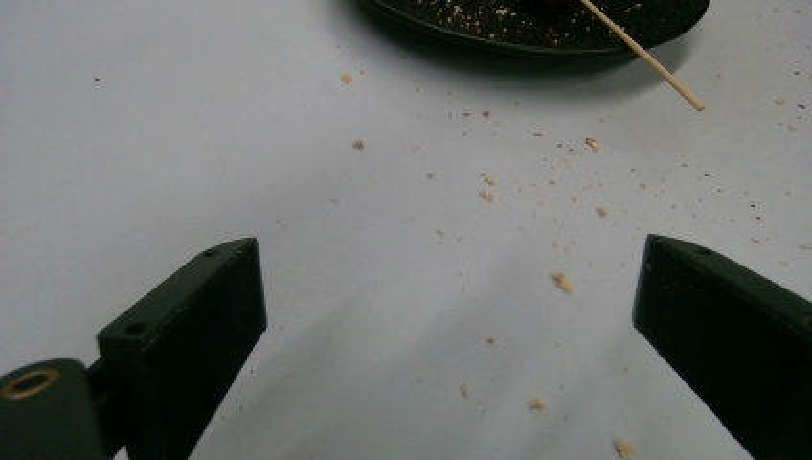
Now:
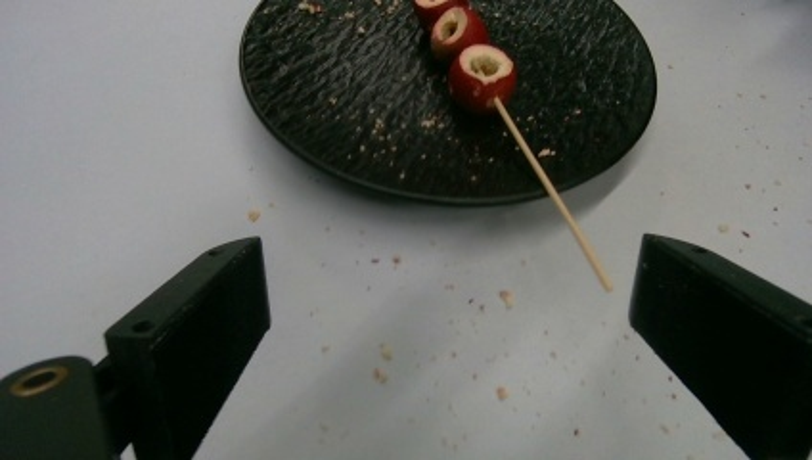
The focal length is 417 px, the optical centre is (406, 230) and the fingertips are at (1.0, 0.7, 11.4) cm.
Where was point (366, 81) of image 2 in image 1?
out of view
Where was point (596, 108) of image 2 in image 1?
[654, 2]
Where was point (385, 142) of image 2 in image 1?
[467, 20]
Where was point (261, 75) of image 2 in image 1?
out of view
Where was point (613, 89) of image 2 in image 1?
out of view
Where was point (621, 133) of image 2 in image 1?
[683, 12]
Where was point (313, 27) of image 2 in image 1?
out of view
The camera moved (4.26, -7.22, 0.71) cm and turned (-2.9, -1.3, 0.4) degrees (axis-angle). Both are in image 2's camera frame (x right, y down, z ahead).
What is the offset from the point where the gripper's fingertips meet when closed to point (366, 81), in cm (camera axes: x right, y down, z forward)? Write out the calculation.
Same point in image 1: out of view, so can't triangulate
Estimated depth ≈ 21.1 cm
Right of the camera = (x - centre x) · depth / focal length = (366 - 406) · 21.1 / 417 = -2.0 cm
Down from the camera = (y - centre y) · depth / focal length = (81 - 230) · 21.1 / 417 = -7.5 cm
From the fingertips = (right, down, depth) - fingertips = (-2.0, -7.5, 21.1) - (1.0, 0.7, 11.4) = (-3.0, -8.2, 9.7) cm
Between the fingers? no
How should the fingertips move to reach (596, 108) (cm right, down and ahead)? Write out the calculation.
Same point in image 1: (654, 2)
Lens distortion: small
Corrected for the turn = (654, 2) rotated by (2.9, 1.3, -0.4) degrees = (673, -32)
Parallax in y = -32 - 108 = -140 px
Pixels from centre = -32 - 230 = -262 px
Depth = (focal length · move down - pixels from centre · move ahead) / parallax = (417 · (-7.22) - (-262) · 0.71) / (-140) = (-3010.74 - (-186.02)) / (-140) = -2824.72 / (-140) = 20.2 cm
Right of the camera = (x - centre x) · depth / focal length = (596 - 406) · 20.2 / 417 = 9.2 cm
Down from the camera = (y - centre y) · depth / focal length = (108 - 230) · 20.2 / 417 = -5.9 cm
From the fingertips = (right, down, depth) - fingertips = (9.2, -5.9, 20.2) - (1.0, 0.7, 11.4) = (8.2, -6.6, 8.8) cm
Between the fingers? no
